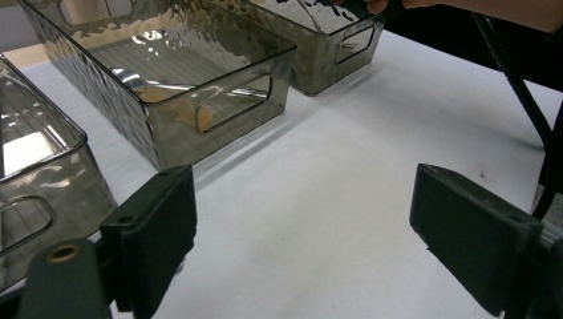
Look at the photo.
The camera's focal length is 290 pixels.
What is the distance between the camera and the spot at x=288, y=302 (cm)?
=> Looks like 18.5 centimeters.
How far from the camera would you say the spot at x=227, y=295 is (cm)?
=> It's about 18.4 centimeters away.
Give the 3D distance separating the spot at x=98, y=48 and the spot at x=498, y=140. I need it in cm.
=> Close to 50.5 centimeters.
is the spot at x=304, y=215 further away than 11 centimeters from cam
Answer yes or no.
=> Yes.
